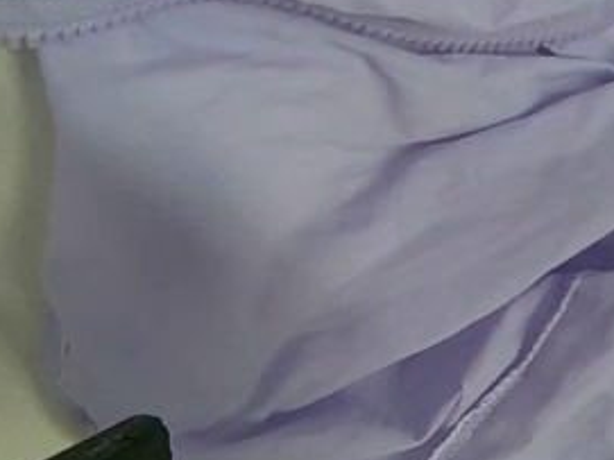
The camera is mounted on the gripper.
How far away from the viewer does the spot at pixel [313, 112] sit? Looks like 0.221 meters.
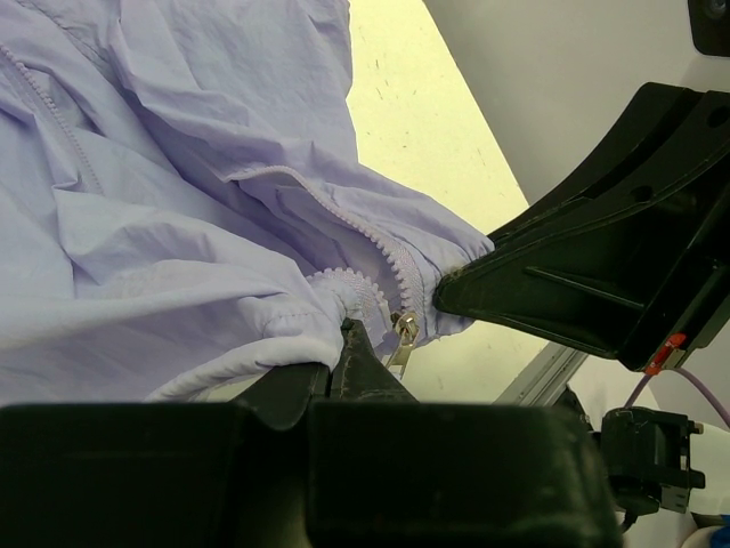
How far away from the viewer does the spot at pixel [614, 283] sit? Looks like 0.178 meters.
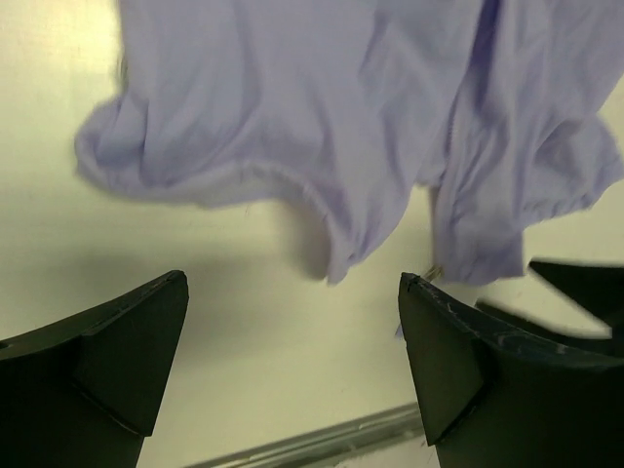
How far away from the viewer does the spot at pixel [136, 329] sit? Looks like 0.107 meters.
